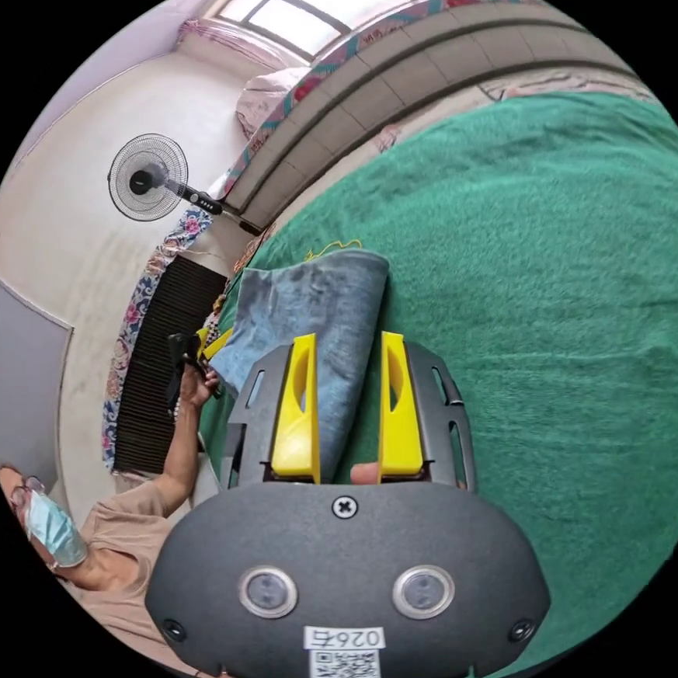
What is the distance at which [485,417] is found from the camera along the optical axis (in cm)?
16.3

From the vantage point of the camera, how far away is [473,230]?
0.227 metres

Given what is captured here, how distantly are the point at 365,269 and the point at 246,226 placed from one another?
174.0cm

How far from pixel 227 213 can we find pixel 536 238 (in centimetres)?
195.7

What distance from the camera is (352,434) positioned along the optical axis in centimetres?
27.0

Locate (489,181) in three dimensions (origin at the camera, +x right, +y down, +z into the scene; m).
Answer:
(0.210, -0.228, 0.221)

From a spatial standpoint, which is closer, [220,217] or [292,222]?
[292,222]

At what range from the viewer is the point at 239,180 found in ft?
4.803

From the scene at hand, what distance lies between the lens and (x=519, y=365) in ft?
0.506

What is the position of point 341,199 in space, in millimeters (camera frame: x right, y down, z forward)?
(2, -379, 536)

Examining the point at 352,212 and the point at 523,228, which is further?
the point at 352,212

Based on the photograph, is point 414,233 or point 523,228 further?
point 414,233

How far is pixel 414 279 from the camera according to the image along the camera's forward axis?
0.910ft

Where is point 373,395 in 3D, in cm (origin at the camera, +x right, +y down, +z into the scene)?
(4.3, 7.0, 26.4)

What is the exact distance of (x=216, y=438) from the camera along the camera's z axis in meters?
0.697

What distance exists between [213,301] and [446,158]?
5.991 feet

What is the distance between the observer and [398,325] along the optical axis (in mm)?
274

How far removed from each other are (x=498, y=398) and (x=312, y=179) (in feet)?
5.954

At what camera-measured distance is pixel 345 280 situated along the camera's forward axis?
0.294 m

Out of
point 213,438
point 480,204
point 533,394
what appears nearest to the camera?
point 533,394

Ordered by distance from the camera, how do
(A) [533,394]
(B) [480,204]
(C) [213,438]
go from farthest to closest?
(C) [213,438], (B) [480,204], (A) [533,394]

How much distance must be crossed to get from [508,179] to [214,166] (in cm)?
282.0

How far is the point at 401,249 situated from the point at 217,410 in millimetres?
856
